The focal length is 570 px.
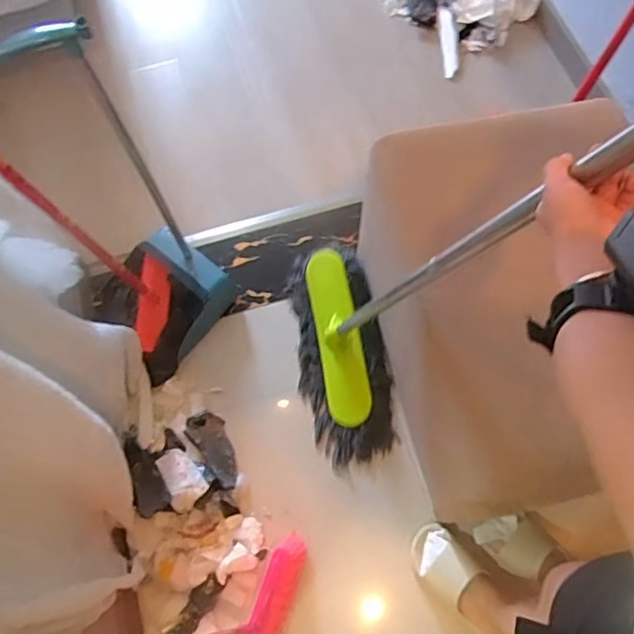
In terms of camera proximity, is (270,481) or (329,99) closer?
(270,481)

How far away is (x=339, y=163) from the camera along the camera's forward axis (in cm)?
149.7

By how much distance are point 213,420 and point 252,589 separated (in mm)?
332

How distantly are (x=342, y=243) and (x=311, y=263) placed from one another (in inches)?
6.00

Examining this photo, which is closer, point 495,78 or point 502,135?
point 502,135

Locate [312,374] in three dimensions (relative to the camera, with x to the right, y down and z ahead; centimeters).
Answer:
(-0.9, 12.4, 124.0)

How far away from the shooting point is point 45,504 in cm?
81.0

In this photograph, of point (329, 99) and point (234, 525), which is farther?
point (329, 99)

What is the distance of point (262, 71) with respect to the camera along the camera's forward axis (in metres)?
1.538

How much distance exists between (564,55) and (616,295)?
63.93 inches

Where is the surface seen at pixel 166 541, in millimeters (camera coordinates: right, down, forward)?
(-285, 424, 1089)

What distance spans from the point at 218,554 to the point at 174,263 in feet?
2.000

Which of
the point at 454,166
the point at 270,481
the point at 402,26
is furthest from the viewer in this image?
the point at 402,26

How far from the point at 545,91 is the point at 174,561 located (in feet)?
4.941

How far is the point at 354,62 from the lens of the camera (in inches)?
62.43

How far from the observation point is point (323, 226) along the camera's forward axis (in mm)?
1386

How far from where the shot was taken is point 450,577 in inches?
41.67

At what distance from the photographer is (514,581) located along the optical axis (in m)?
1.062

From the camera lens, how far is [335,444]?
3.987 feet

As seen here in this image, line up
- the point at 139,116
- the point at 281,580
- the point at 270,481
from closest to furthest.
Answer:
the point at 281,580 < the point at 270,481 < the point at 139,116

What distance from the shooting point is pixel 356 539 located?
117.0 cm

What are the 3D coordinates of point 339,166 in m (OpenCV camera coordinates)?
(0.059, -0.395, 1.499)

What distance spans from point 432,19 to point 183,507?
4.764 feet
